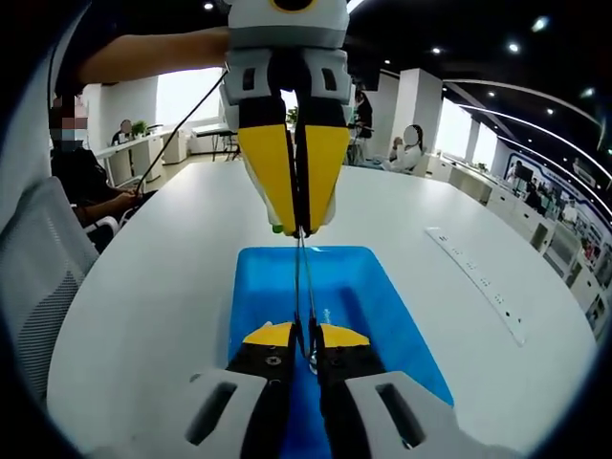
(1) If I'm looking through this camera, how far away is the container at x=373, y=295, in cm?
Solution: 16.7 cm
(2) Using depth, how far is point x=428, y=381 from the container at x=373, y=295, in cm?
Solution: 9.3 cm
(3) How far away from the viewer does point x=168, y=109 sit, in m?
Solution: 2.940 m
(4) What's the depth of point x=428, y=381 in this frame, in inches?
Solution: 3.3 in
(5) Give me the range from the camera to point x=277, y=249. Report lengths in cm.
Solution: 17.1 cm
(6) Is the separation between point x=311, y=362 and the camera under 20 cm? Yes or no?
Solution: yes
